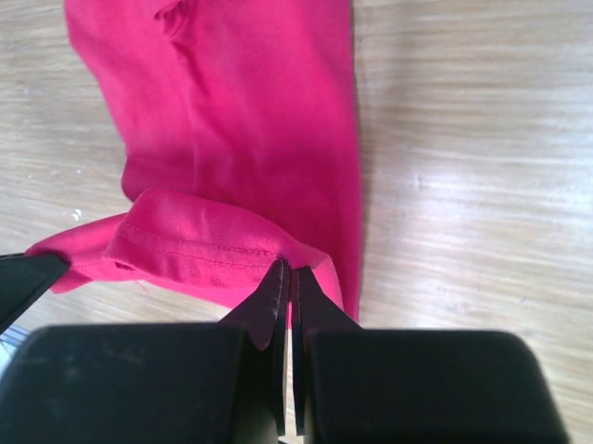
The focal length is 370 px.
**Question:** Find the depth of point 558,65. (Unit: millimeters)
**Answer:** About 144 mm.

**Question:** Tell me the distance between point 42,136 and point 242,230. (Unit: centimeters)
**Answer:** The distance is about 26.2 cm.

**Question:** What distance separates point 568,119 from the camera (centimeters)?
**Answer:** Its depth is about 15.1 cm.

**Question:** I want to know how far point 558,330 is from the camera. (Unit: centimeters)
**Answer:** Roughly 20.0 cm.

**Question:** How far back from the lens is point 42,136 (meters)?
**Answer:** The camera is 0.314 m from point 42,136.

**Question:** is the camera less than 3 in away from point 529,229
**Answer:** nope

